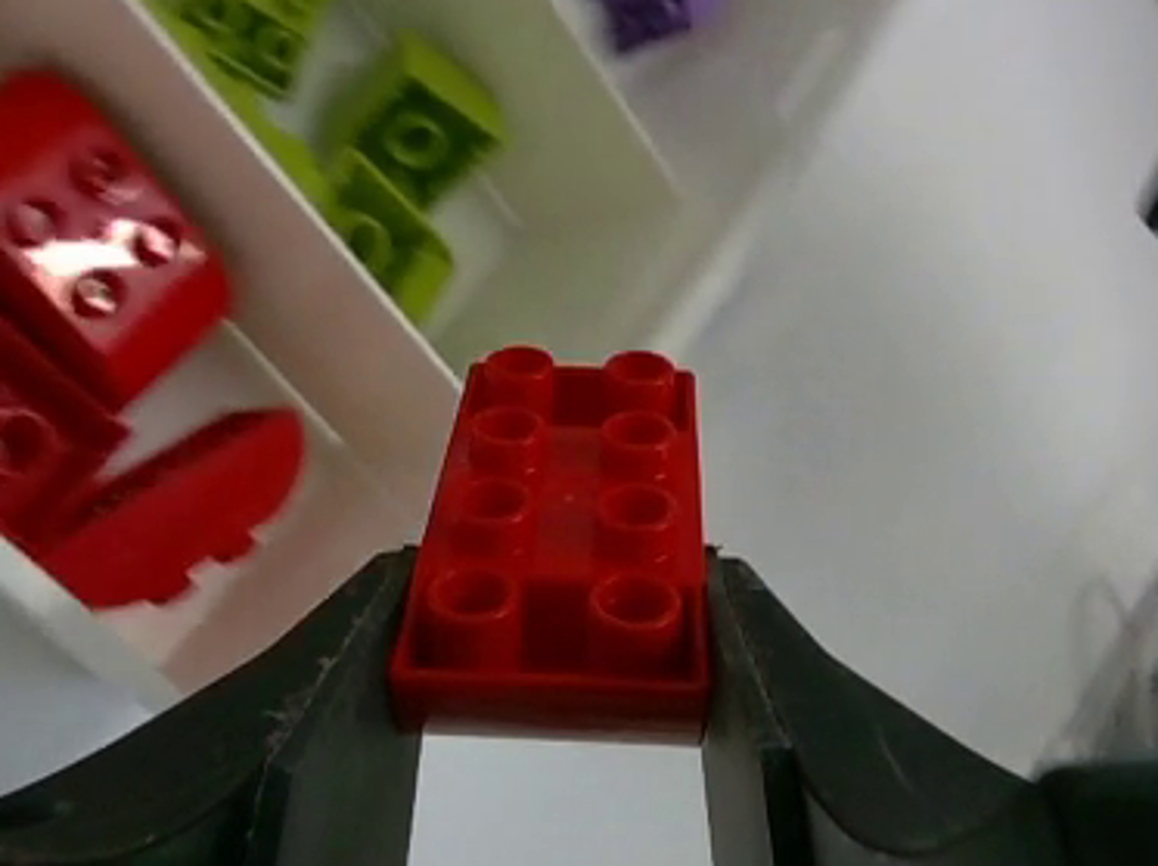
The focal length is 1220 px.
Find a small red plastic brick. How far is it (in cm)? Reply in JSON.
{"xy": [557, 594], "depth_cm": 12.6}
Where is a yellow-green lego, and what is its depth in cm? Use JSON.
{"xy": [420, 116], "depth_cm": 29.1}
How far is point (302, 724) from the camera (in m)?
0.09
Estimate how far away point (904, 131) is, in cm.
50.1
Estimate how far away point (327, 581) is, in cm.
26.5
